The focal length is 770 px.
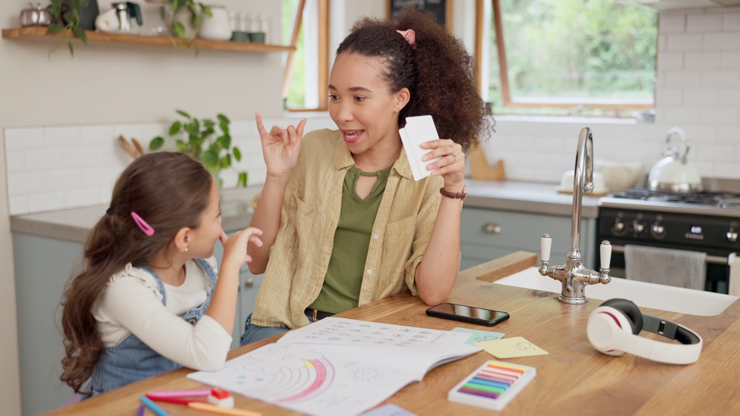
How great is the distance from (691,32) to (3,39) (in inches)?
128

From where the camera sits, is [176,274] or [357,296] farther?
[357,296]

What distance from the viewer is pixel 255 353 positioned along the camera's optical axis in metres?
1.48

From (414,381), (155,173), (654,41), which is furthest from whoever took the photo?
(654,41)

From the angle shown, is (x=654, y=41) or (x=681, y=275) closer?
(x=681, y=275)

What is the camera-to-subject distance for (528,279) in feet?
7.79

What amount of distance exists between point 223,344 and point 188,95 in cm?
252

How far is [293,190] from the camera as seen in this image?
2199 mm

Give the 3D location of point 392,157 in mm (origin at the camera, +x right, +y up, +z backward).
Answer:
(65, 143, -2184)

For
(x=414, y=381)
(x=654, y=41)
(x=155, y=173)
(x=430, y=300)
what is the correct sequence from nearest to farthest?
(x=414, y=381)
(x=155, y=173)
(x=430, y=300)
(x=654, y=41)

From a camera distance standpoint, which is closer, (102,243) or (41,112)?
(102,243)

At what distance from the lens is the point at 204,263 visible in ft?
6.00

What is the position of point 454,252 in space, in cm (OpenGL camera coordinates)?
(21, -11, -194)

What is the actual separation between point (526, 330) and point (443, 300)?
29 cm

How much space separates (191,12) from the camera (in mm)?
3475

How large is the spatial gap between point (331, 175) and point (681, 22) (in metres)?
2.72

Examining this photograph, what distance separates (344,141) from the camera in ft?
7.13

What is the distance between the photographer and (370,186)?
215 centimetres

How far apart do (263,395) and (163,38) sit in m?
2.43

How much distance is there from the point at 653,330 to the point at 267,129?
2888mm

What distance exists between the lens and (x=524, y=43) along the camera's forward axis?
484 centimetres

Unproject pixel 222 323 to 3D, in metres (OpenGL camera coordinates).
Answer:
(-0.28, -0.22, -1.45)

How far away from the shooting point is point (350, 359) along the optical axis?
4.66 feet
